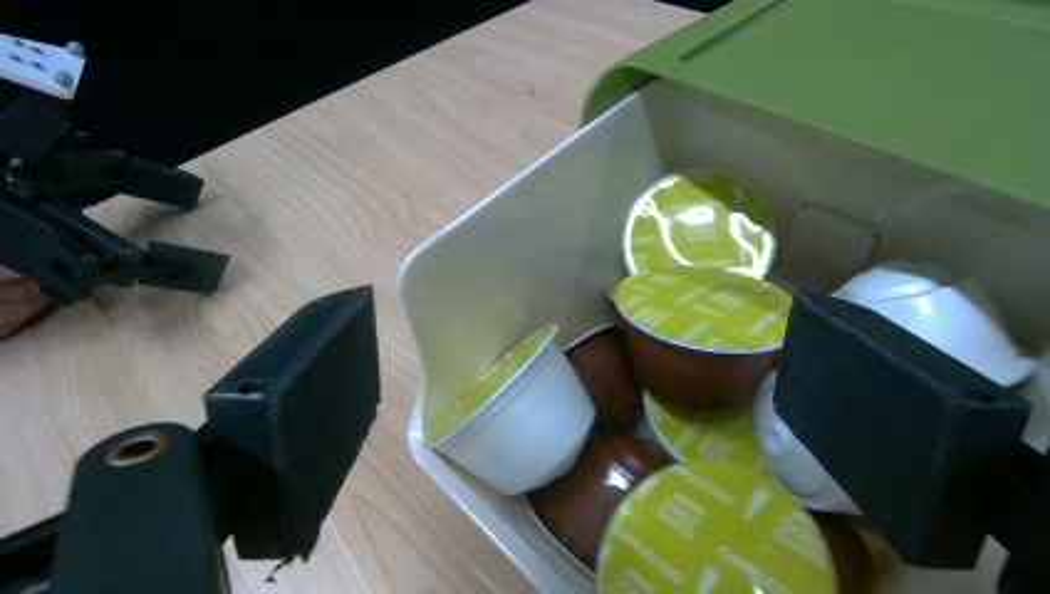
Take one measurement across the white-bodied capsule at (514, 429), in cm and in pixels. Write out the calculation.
True span ≈ 4.0 cm
Edge pixels: (468, 470), (577, 376)
Apparent span = sqrt((577 - 468)^2 + (470 - 376)^2) = 144 px
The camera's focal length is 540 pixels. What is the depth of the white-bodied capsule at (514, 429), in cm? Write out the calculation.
Depth = focal length * true span / apparent span = 540 * 4.0 / 144 = 15.0 cm
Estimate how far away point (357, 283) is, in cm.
29.5
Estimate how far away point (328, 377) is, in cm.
7.6
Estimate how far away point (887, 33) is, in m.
0.18
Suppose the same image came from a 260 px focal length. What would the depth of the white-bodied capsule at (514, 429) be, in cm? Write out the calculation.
Depth = focal length * true span / apparent span = 260 * 4.0 / 144 = 7.2 cm
